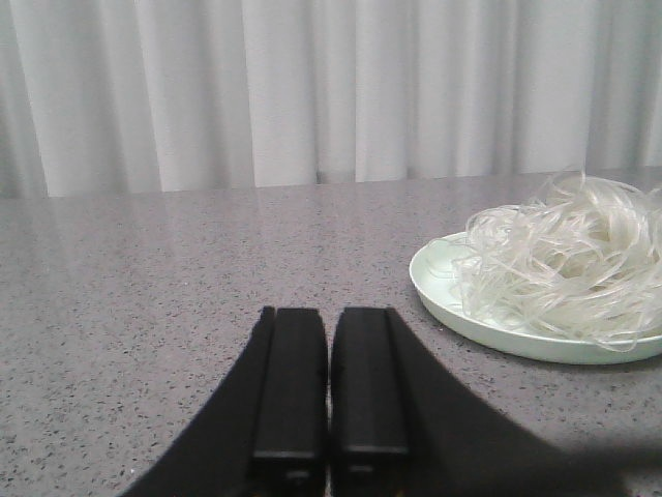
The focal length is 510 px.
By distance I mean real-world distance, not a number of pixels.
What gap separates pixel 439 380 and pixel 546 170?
0.729 metres

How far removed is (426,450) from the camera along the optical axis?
0.225ft

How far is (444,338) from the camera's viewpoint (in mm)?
320

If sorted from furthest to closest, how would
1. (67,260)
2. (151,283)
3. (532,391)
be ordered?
(67,260), (151,283), (532,391)

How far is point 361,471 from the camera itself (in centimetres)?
7.5

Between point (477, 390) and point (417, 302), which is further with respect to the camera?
point (417, 302)

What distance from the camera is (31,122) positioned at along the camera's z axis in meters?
0.714

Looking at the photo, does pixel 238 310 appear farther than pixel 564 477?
Yes

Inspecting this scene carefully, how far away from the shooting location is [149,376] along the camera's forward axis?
0.300 meters

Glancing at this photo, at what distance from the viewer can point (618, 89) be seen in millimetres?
730

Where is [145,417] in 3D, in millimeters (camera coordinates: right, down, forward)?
(-96, 99, 264)

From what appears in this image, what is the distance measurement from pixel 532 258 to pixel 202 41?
552 mm

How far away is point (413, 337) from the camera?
0.327 ft

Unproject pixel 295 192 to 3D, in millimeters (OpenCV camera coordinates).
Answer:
(-51, -47, 705)

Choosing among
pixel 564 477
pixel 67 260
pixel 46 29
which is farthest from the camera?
pixel 46 29

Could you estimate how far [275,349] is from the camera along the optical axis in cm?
9.6

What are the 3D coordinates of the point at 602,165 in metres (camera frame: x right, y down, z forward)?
(0.400, -0.089, 0.756)

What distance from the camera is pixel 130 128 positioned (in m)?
0.732

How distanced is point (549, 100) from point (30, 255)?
2.220 feet

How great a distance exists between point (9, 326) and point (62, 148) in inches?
16.87

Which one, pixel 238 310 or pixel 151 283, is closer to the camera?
pixel 238 310

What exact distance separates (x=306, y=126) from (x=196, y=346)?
17.77 inches

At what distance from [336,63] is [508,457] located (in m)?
0.687
